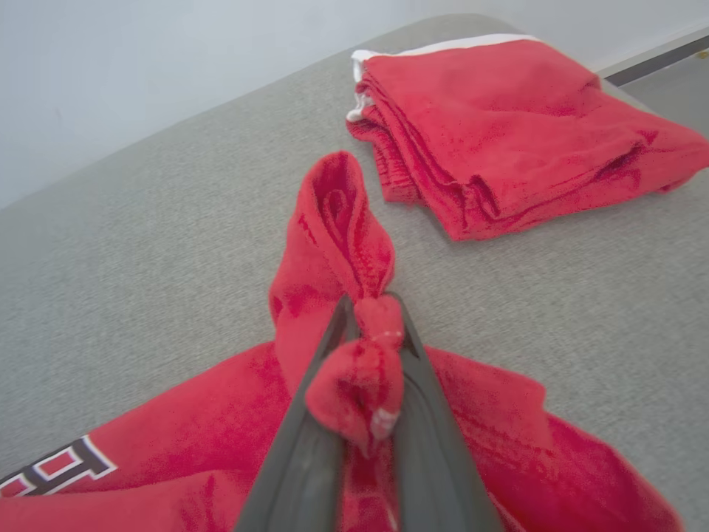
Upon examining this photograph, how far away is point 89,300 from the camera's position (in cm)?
24.0

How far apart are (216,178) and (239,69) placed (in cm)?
28.5

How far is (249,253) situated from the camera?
231 mm

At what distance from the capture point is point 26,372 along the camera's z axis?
8.59 inches

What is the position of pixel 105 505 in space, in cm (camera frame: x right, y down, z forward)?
(-10.0, 9.6, 14.2)

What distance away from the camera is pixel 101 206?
0.999 ft

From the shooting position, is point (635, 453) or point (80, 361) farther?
point (80, 361)

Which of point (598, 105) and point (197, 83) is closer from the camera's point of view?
point (598, 105)

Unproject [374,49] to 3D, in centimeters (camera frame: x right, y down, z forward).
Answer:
(1.9, -21.1, 36.6)

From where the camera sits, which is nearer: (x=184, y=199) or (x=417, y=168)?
(x=417, y=168)

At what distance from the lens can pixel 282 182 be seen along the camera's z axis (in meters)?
0.263

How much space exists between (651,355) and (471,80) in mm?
182

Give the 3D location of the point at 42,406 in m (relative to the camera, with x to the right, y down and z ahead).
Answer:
(-0.173, 0.078, 0.203)

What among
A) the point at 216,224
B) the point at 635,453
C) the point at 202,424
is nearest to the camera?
the point at 635,453

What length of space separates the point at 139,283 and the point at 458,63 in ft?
0.806

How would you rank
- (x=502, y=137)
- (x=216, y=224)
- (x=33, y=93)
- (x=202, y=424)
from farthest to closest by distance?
(x=33, y=93), (x=216, y=224), (x=502, y=137), (x=202, y=424)

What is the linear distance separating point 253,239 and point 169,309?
65 millimetres

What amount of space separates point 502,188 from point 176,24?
0.457 metres

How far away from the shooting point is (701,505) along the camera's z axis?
0.118 metres

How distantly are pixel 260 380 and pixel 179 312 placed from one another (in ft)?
0.260

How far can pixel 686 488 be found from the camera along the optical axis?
0.122m

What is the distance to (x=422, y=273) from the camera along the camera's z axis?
19.8 cm

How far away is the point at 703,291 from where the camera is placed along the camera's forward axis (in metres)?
0.161
